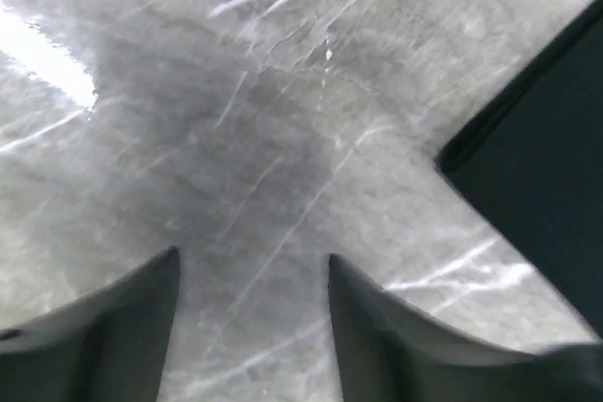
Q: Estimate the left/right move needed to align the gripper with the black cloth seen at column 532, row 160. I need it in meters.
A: 0.113 right
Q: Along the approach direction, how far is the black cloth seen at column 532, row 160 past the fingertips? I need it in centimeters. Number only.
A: 4.4
